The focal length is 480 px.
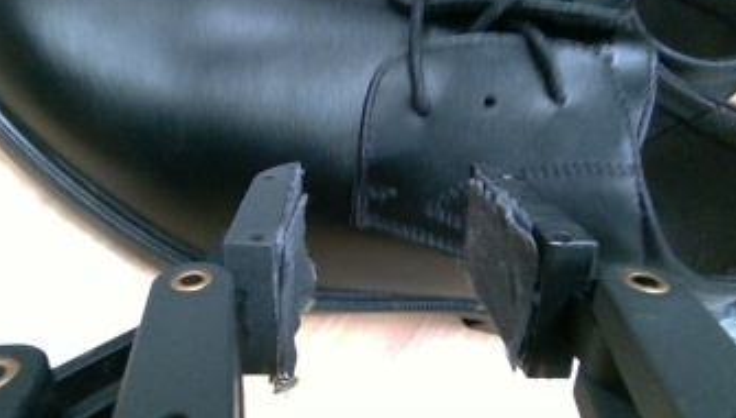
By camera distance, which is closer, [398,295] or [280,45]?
[280,45]

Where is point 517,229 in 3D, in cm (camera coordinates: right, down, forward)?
(2.6, 0.4, 8.6)

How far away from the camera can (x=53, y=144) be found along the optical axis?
0.475 feet

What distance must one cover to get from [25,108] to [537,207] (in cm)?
15.1

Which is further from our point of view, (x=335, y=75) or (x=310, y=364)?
(x=310, y=364)

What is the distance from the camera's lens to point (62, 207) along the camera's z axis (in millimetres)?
149

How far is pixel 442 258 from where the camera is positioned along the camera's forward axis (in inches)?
5.84

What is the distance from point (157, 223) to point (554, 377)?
0.408 feet

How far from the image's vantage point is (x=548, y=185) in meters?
0.129

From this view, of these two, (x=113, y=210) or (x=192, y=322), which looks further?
(x=113, y=210)

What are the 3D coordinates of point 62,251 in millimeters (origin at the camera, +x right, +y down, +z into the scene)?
(-96, 14, 145)

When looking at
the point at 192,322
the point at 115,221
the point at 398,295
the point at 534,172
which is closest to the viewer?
the point at 192,322

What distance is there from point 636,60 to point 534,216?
0.090 m

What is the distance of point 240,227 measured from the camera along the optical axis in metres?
0.078

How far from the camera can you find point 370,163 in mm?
138

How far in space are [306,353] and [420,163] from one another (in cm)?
7.8

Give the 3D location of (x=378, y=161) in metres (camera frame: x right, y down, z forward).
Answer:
(0.003, -0.014, 0.142)

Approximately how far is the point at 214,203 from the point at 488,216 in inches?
3.30

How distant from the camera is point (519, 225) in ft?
0.284

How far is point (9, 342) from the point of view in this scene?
0.131 meters

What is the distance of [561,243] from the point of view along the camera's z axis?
7.6 cm

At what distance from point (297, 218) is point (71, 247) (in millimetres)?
98

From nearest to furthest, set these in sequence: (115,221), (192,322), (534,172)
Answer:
(192,322), (534,172), (115,221)
